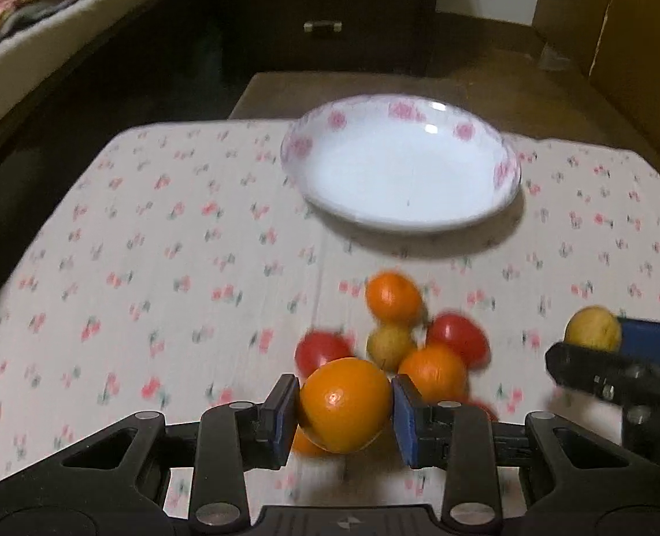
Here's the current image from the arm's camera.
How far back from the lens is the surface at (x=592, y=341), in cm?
Maybe 15.1 centimetres.
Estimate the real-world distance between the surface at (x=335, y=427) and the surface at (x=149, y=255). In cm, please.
approx 21.5 centimetres
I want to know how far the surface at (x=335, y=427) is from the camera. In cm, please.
Close to 13.1 centimetres.
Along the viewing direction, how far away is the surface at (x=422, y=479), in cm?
About 19.0 centimetres from the camera.
